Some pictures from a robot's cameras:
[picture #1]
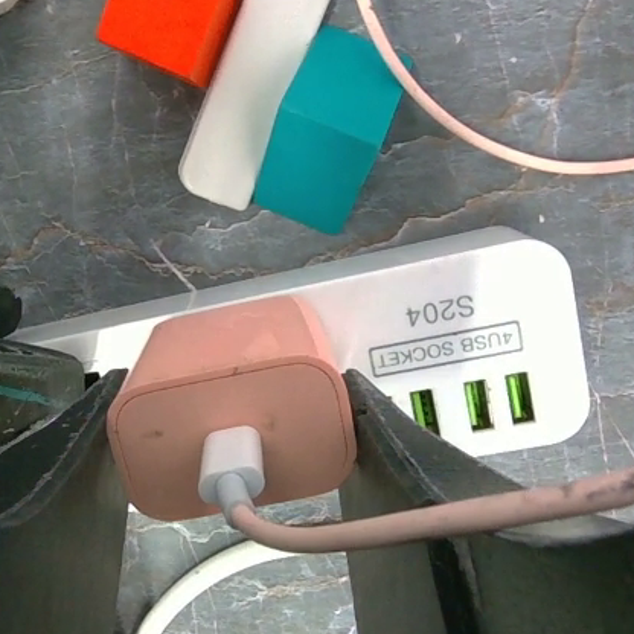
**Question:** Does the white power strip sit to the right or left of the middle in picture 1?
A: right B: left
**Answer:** A

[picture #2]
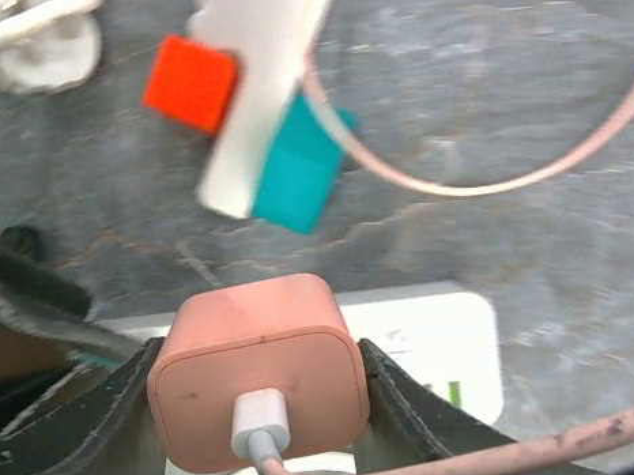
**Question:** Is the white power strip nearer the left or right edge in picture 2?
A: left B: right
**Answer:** B

